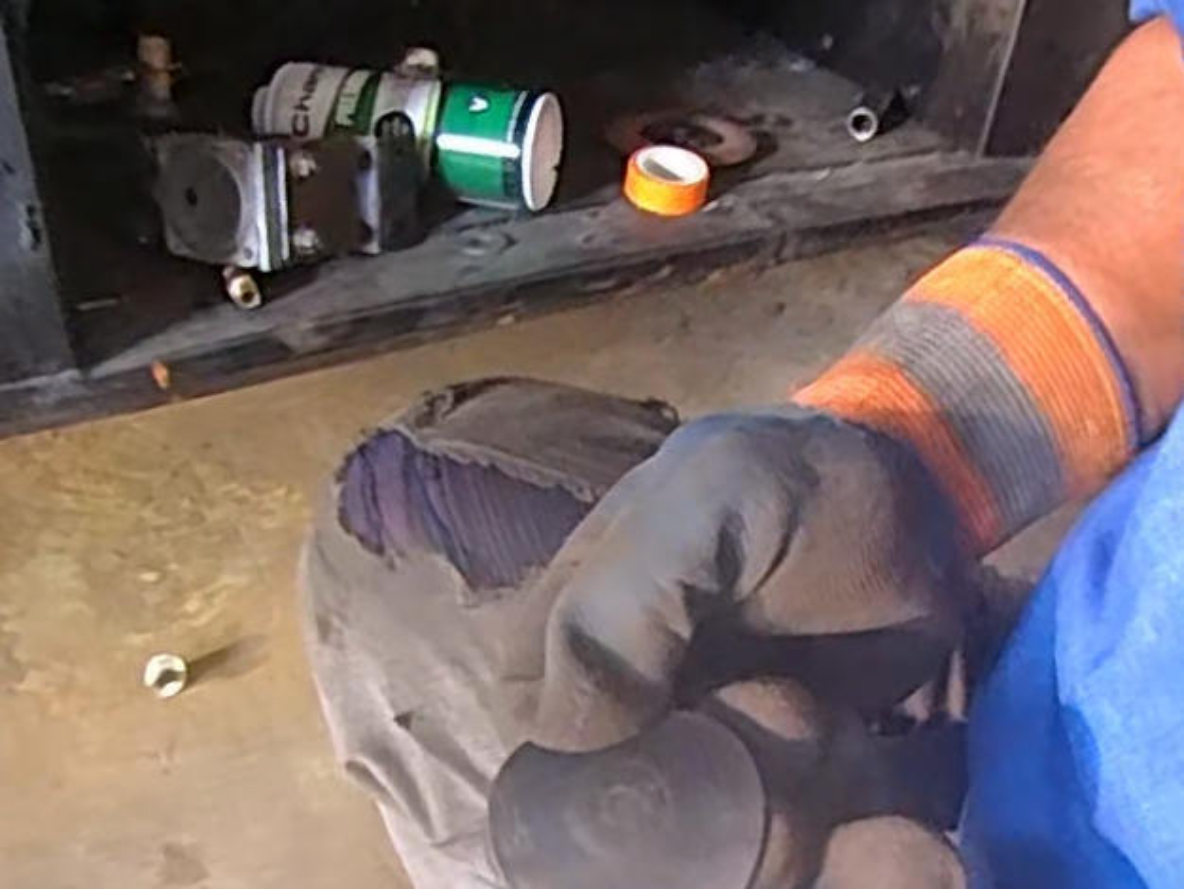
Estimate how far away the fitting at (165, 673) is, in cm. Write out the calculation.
Edge pixels: (142, 676), (188, 676)
Real size ≈ 3.5 cm
Apparent size = 188 − 142 = 46 px
Focal length ≈ 1210 px
Distance from the camera = focal length × real size ÷ apparent size = 1210 × 3.5 ÷ 46 = 92.1 cm
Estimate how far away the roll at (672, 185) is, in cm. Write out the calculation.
Edge pixels: (623, 181), (710, 181)
Real size ≈ 5.3 cm
Apparent size = 710 − 623 = 87 px
Distance from the camera = focal length × real size ÷ apparent size = 1210 × 5.3 ÷ 87 = 73.7 cm
